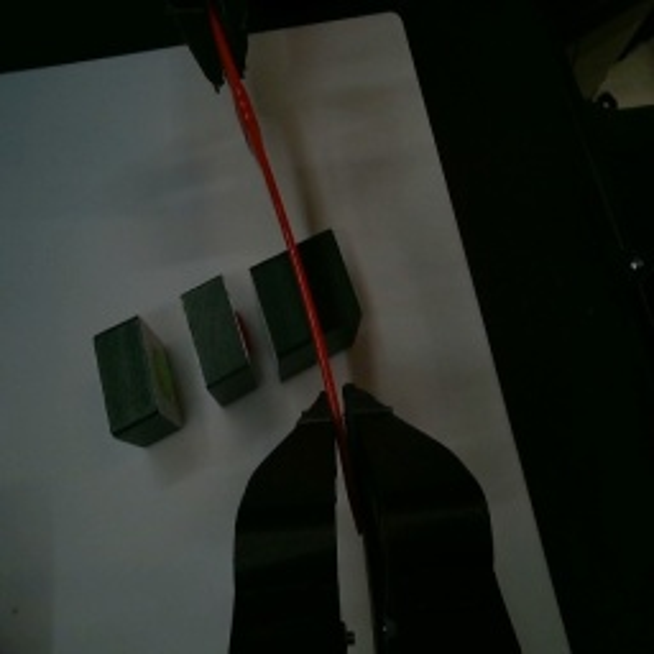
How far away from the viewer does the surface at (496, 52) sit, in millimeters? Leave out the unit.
263
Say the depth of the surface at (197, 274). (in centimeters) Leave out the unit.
21.3
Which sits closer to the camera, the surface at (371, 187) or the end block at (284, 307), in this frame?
end block at (284, 307)
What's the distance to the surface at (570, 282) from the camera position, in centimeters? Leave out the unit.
22.5
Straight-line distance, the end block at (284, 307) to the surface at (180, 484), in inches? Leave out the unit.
3.2
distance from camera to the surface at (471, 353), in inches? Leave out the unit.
8.3
